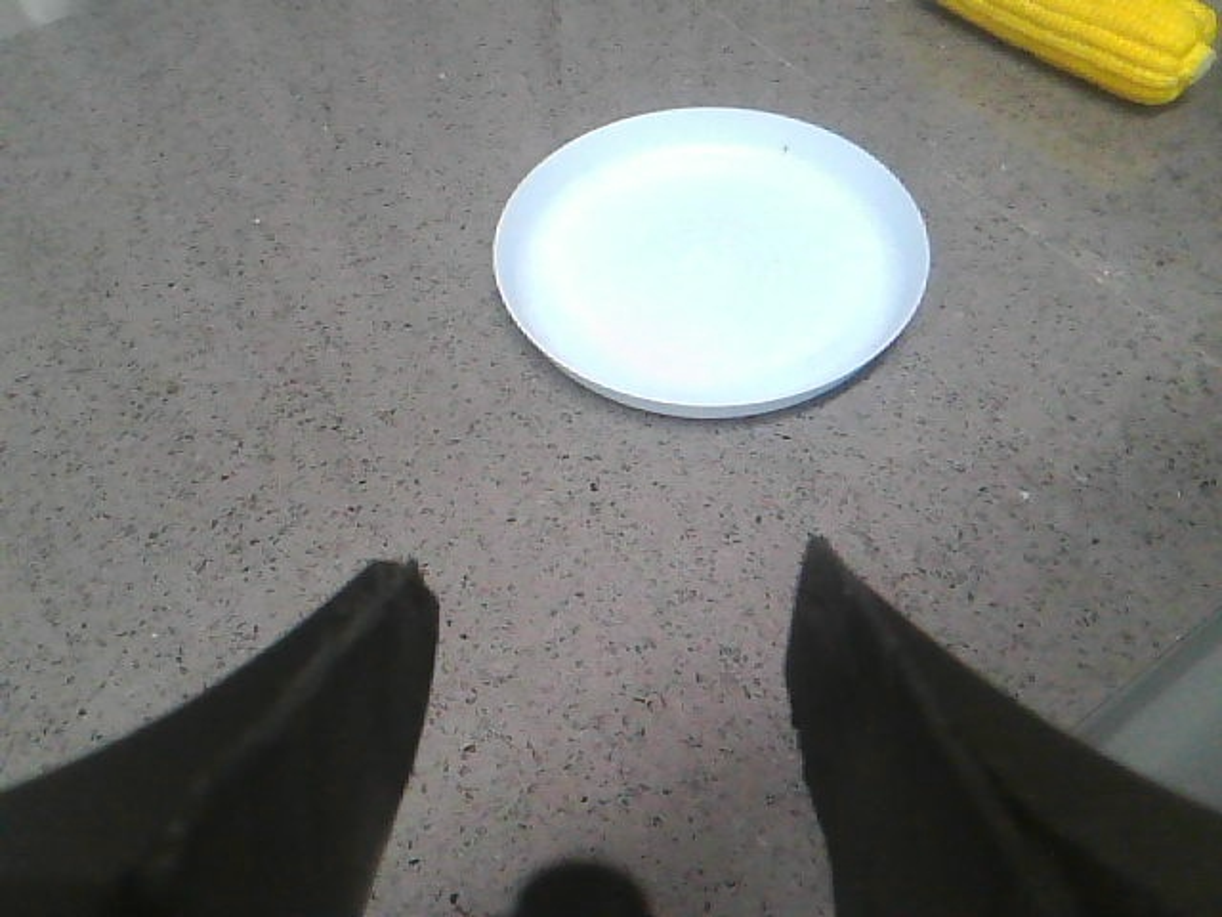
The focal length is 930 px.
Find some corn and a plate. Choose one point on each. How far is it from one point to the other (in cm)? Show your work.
Corn: pixel (1142, 48), depth ≈ 44.9 cm
Plate: pixel (711, 262), depth ≈ 41.6 cm
Gap across the image ≈ 23.4 cm
Depth gap = 44.9 - 41.6 = 3.3 cm
Straight-line distance = sqrt(gap across the image^2 + depth gap^2) = sqrt(23.4^2 + 3.3^2) = 23.6 cm
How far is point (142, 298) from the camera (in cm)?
42.2
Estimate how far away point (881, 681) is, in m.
0.095
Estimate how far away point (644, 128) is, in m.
0.455
